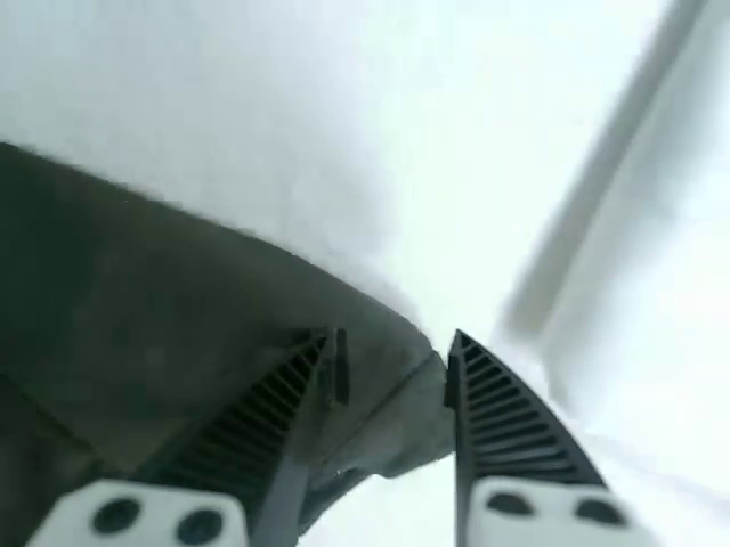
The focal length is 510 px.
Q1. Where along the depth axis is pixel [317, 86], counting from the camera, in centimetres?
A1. 14.2 centimetres

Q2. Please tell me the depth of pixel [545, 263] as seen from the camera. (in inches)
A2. 6.2 inches

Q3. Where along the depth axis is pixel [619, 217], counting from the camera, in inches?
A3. 5.6 inches

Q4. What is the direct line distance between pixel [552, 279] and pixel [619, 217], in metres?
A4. 0.027 metres

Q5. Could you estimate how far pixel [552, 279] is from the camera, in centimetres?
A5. 15.9 centimetres

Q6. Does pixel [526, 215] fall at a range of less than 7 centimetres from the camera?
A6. no

